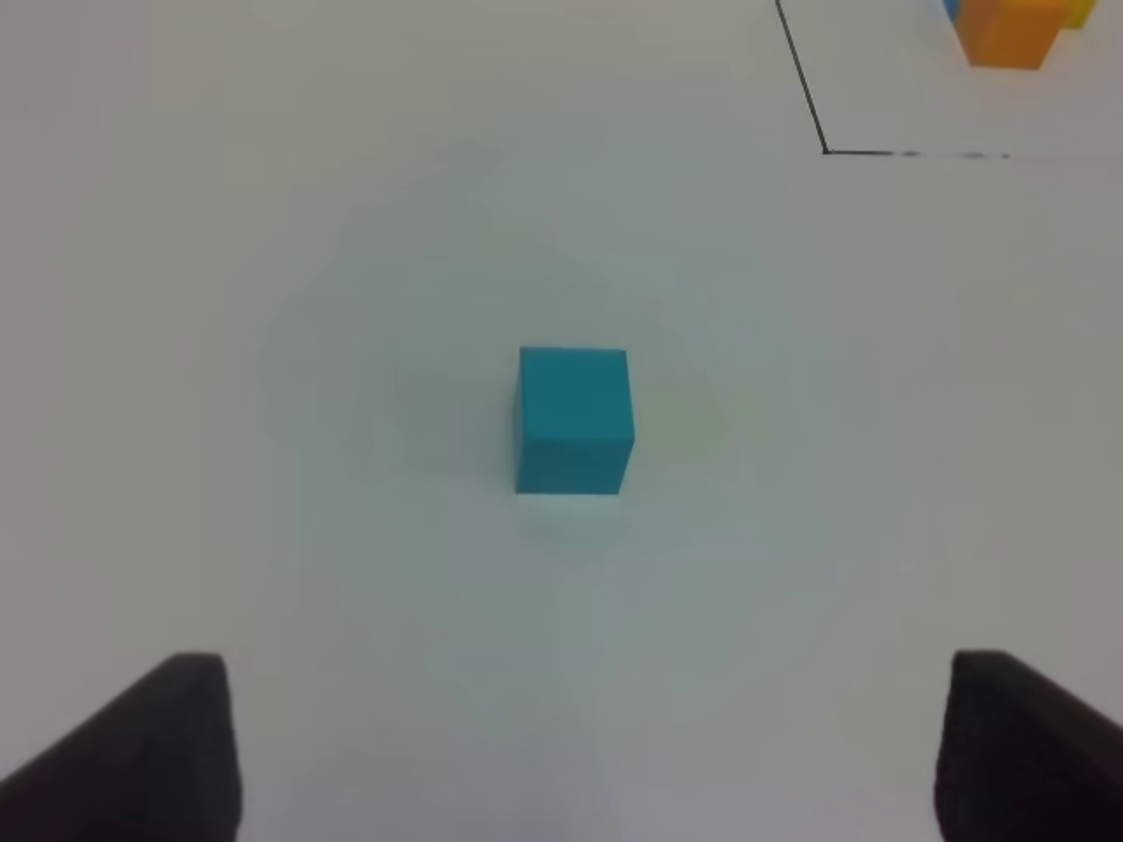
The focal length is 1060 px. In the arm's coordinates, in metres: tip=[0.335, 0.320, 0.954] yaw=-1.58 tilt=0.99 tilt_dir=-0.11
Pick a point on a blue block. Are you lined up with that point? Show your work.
Blue block: pixel (574, 430)
Where the gripper would land if it went straight down: below the picture
Gap right in the picture ≈ 0.026 m
Gap up in the picture ≈ 0.155 m
Picture right, in the arm's axes = (cos(yaw), sin(yaw)) = (cos(-1.58), sin(-1.58)) = (-0.009, -1.000)
Picture up, in the arm's axes = (-sin(yaw), cos(yaw)) = (1.000, -0.009)
Move = gap right × picture right + gap up × picture up = 0.026 × (-0.009, -1.000) + 0.155 × (1.000, -0.009) = (0.155, -0.027) m
Target = tip + move = (0.335, 0.320) + (0.155, -0.027) = (0.490, 0.293) m
Length of the move = √(0.155² + (-0.027)²) = 0.157 m
Lined up (within 0.02 m)? 0.157 ≥ 0.02, so no
